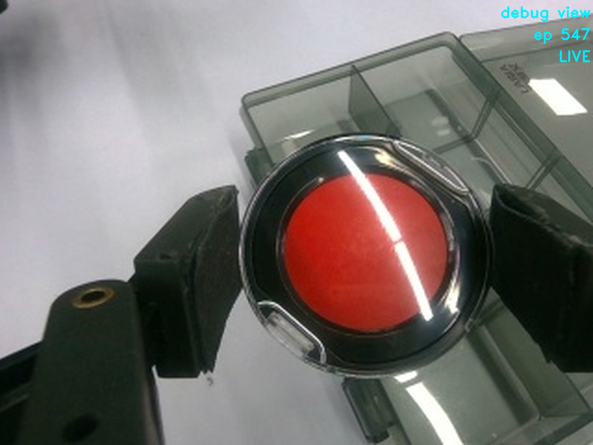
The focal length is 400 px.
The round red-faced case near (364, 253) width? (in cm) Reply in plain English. The round red-faced case near (364, 253) has a width of 5.4 cm.
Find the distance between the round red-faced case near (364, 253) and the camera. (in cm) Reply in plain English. The depth at the round red-faced case near (364, 253) is 8.6 cm.
